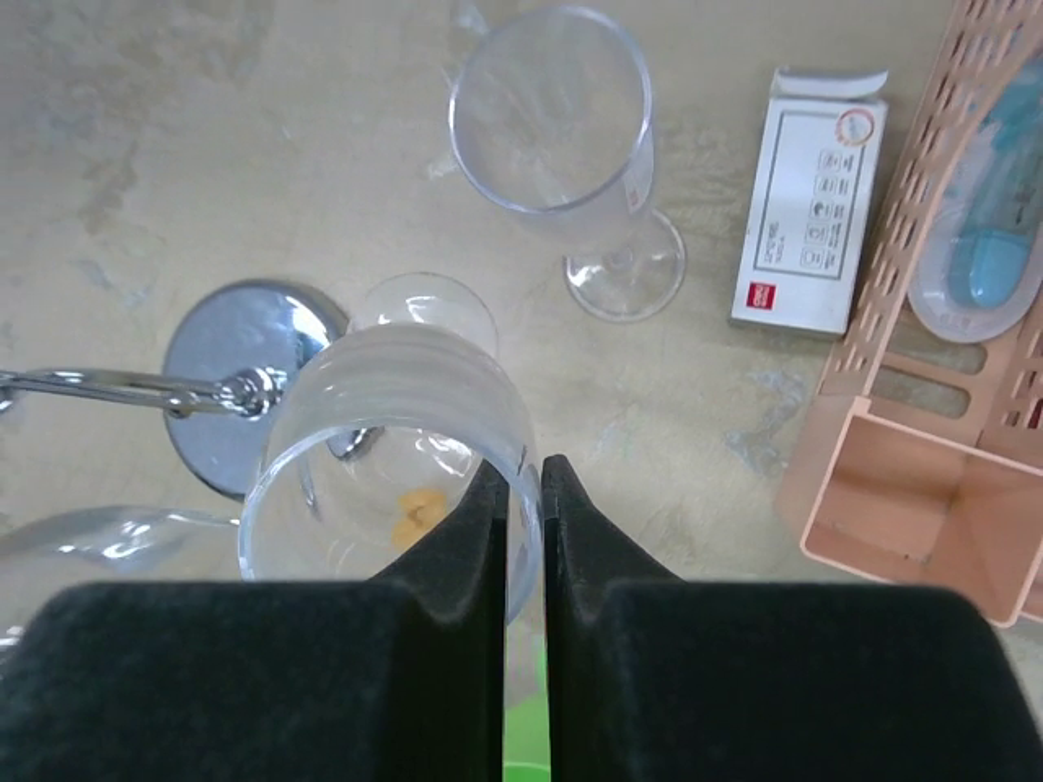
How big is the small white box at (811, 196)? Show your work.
True span ≈ 12.5 cm
Edge pixels: (789, 327), (833, 75)
Apparent span = sqrt((833 - 789)^2 + (327 - 75)^2) = 256 px
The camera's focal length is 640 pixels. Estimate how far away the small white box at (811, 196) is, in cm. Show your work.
Depth = focal length * true span / apparent span = 640 * 12.5 / 256 = 31.2 cm
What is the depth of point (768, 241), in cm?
31.5
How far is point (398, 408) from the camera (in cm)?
12.2
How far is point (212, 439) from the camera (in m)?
0.410
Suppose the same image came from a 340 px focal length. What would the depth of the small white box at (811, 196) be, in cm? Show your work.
Depth = focal length * true span / apparent span = 340 * 12.5 / 256 = 16.6 cm
